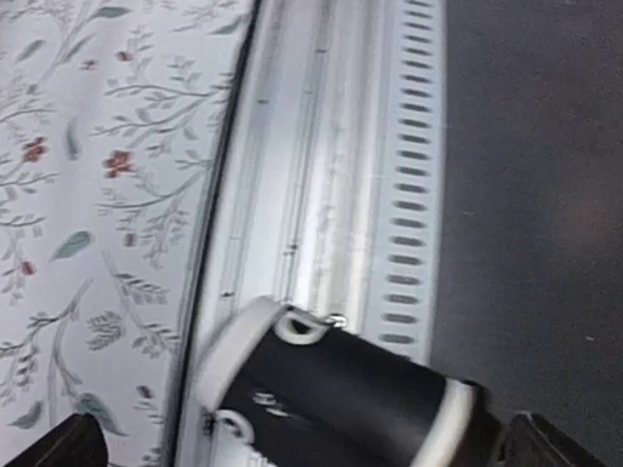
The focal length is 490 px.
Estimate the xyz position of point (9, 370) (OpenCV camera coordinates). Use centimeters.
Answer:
(-18.0, 8.5, 24.7)

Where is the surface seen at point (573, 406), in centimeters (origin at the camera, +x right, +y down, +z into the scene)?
(16.1, 10.8, 25.9)

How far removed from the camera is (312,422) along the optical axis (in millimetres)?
178

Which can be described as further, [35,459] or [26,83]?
[26,83]

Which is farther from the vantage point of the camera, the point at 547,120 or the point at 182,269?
the point at 547,120

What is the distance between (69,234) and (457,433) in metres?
0.236

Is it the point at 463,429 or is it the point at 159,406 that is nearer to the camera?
the point at 463,429

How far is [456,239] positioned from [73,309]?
0.228 m

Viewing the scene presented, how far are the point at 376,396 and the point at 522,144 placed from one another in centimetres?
20.3

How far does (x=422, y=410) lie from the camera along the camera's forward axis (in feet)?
0.570

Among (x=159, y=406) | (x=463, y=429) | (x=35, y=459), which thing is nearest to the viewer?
(x=35, y=459)

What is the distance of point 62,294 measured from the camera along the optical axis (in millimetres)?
260

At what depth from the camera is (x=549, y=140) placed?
0.981 ft

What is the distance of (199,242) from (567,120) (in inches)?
10.22

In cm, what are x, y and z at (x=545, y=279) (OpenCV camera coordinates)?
(14.4, 3.0, 27.7)

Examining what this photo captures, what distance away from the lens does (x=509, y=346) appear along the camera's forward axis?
26.6 cm

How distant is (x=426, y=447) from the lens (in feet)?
0.542

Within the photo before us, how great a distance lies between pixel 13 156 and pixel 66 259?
0.084 metres

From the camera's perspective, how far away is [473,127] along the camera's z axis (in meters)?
0.297

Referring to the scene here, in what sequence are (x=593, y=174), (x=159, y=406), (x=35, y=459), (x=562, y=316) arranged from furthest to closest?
(x=593, y=174), (x=562, y=316), (x=159, y=406), (x=35, y=459)

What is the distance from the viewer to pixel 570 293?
0.275 m

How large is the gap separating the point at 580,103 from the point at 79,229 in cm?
34.9

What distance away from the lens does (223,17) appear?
309 mm
